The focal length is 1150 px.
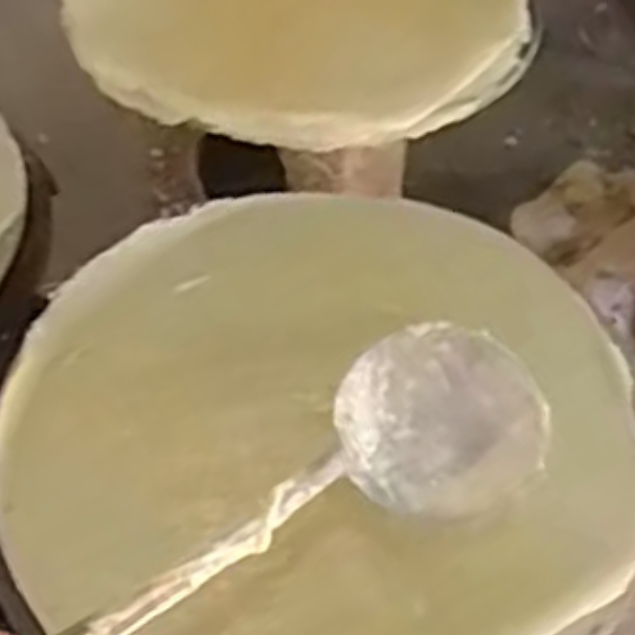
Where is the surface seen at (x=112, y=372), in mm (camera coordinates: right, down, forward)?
(-123, 33, 698)

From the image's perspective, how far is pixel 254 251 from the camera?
30.89 inches

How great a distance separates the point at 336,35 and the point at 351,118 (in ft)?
0.383

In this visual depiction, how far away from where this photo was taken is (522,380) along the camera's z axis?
0.531 metres

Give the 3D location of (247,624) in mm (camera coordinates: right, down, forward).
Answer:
(-37, 164, 607)

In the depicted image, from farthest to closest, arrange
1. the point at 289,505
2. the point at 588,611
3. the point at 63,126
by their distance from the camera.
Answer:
the point at 63,126, the point at 588,611, the point at 289,505

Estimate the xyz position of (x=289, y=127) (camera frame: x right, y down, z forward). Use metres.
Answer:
(-0.021, -0.144, 0.890)

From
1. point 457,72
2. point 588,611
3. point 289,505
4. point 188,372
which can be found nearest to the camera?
point 289,505

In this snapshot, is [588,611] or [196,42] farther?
[196,42]

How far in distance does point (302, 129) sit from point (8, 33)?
3.324 feet

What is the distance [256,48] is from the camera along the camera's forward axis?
97.1 cm

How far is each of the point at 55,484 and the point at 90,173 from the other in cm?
133.8

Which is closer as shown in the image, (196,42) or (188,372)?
(188,372)

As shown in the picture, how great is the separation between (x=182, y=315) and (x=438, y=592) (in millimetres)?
258

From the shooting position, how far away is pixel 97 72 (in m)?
0.914

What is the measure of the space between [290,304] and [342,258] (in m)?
0.049

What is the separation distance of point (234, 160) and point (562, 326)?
0.421 m

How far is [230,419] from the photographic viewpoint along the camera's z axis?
679 mm

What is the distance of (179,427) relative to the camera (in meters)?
0.673

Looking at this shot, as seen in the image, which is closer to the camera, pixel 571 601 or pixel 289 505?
pixel 289 505

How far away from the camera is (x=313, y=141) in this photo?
2.943ft

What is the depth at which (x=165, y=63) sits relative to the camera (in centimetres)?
94.4

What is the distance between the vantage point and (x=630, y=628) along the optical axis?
617mm
